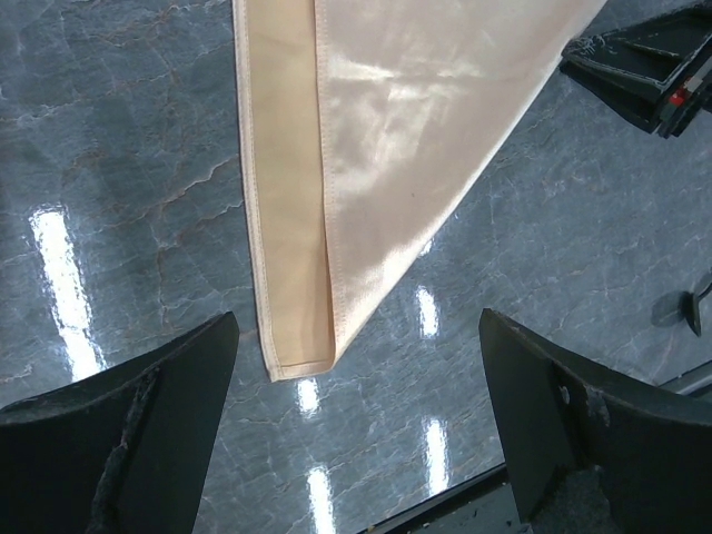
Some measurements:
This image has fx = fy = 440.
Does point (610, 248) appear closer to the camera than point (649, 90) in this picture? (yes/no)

No.

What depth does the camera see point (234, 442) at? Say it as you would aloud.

Eleven inches.

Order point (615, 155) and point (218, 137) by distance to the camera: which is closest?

Point (218, 137).

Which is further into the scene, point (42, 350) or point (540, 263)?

Point (540, 263).

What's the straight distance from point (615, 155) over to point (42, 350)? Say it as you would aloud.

Eighteen inches.

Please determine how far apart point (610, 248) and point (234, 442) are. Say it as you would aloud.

Fifteen inches.

